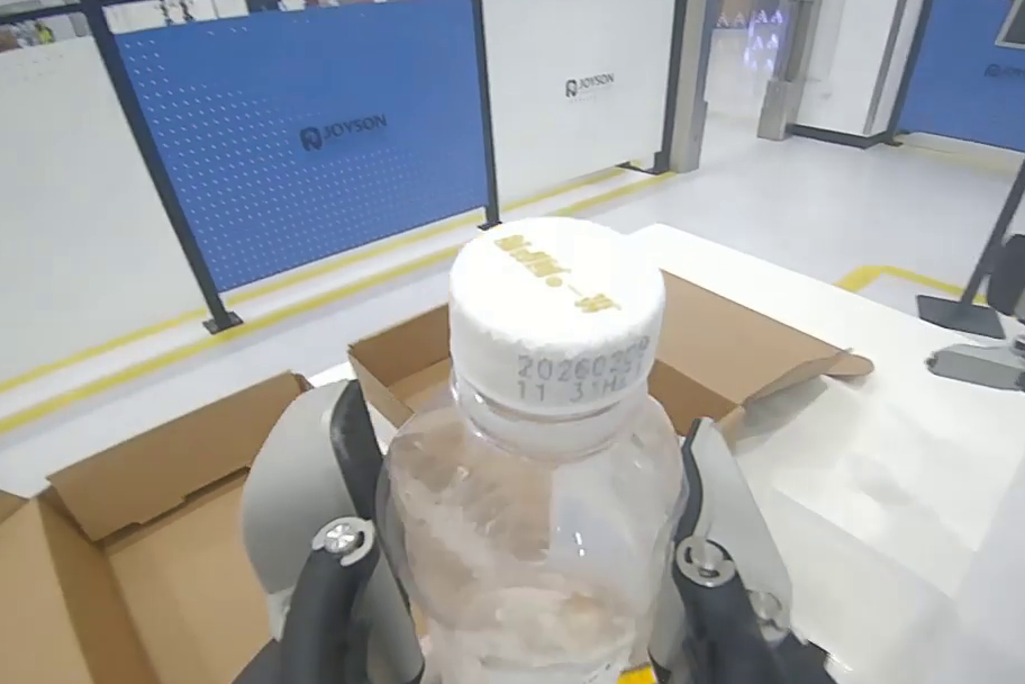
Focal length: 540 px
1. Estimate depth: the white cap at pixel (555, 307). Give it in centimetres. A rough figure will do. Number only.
8
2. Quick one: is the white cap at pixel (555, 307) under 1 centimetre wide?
No.
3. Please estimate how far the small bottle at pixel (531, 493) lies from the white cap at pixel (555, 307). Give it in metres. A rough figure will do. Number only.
0.03
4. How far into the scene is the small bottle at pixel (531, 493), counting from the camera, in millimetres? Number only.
92
